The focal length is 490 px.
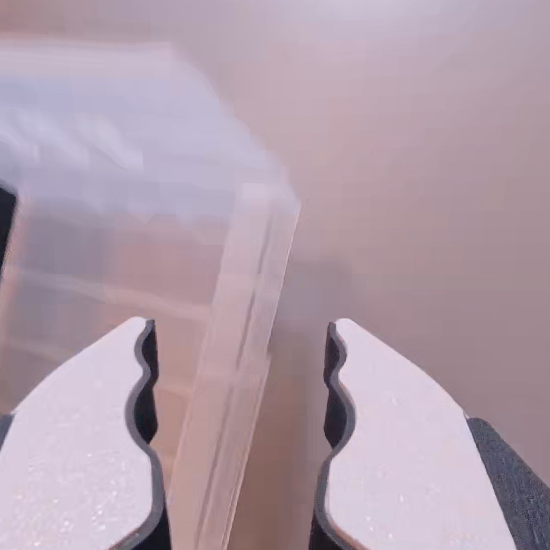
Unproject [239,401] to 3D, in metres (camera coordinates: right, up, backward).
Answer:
(-0.014, -0.052, -0.186)

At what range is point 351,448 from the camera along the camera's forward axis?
82mm

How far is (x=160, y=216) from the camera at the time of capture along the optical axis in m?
0.234

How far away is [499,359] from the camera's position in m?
0.184

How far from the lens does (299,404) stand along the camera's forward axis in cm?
19.8

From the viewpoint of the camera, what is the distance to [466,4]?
0.220 metres

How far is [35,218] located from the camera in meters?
0.252

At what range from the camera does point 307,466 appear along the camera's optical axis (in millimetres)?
191

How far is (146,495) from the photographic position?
7.0 centimetres

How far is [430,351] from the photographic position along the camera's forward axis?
7.49 inches
